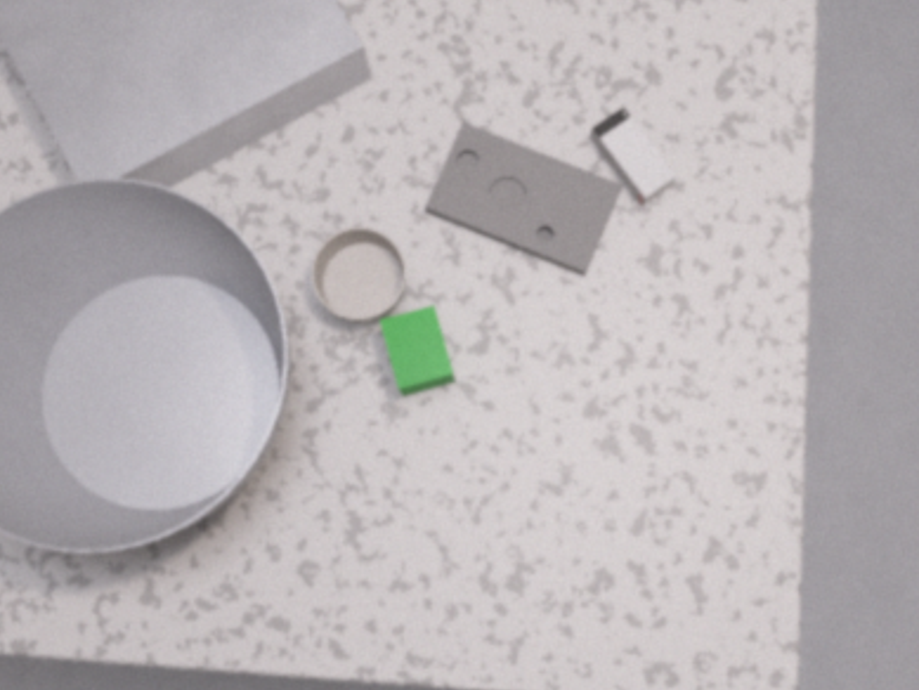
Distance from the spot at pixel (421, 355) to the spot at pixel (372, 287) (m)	0.066
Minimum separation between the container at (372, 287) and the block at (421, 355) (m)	0.004
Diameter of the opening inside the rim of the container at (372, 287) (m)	0.056
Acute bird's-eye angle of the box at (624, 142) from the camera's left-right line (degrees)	55
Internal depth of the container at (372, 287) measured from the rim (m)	0.023
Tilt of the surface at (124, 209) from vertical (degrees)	11
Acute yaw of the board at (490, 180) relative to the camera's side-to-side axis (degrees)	23
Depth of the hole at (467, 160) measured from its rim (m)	0.006
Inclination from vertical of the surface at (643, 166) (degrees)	89
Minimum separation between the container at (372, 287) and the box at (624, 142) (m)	0.147
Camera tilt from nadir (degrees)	11
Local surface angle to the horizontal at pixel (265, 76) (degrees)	0
